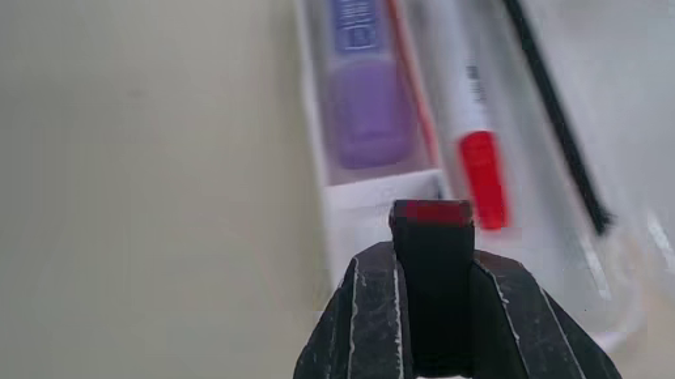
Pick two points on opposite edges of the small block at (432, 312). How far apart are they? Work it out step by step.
Physical size ≈ 3.0 cm
Opposite edges: (432, 201), (432, 378)
Apparent size = 378 - 201 = 177 px
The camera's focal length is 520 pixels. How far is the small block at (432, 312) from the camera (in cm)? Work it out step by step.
Distance from the camera = focal length · physical size / apparent size = 520 · 3.0 / 177 = 8.8 cm
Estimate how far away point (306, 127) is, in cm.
18.9
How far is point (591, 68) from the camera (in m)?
0.177
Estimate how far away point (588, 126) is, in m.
0.174
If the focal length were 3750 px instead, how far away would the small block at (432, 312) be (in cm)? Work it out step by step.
Distance from the camera = focal length · physical size / apparent size = 3750 · 3.0 / 177 = 63.6 cm
